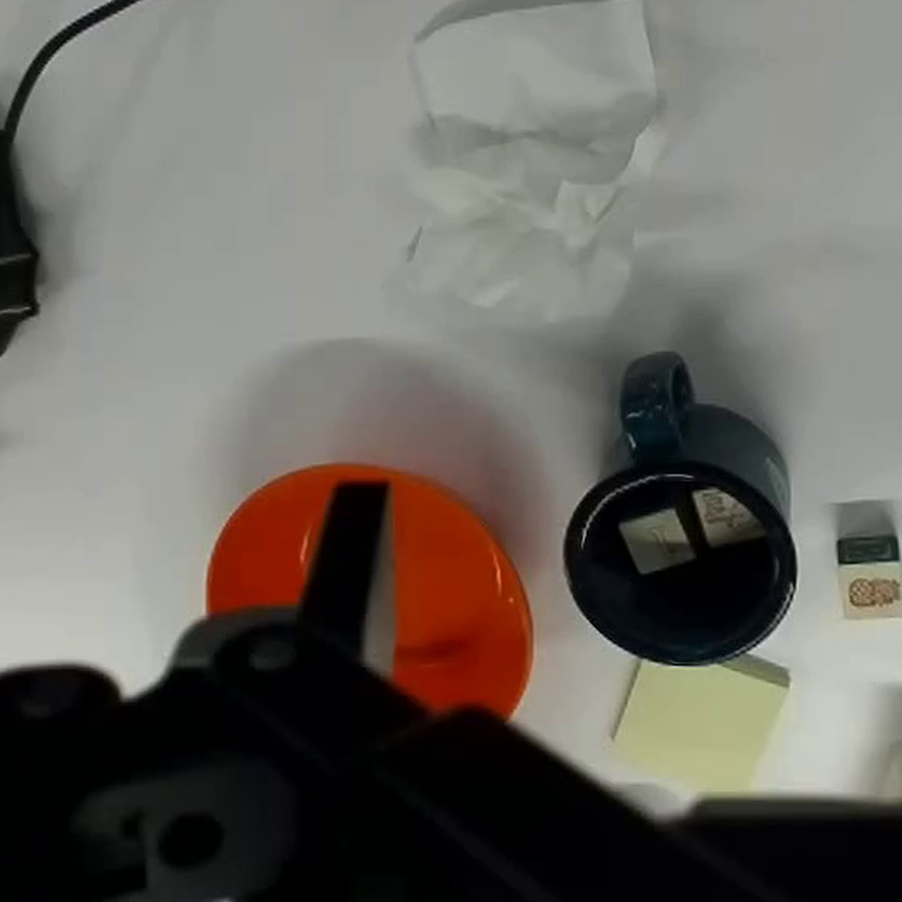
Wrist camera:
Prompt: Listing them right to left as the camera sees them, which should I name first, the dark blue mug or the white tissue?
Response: the dark blue mug

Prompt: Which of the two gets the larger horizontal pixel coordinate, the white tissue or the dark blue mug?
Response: the dark blue mug

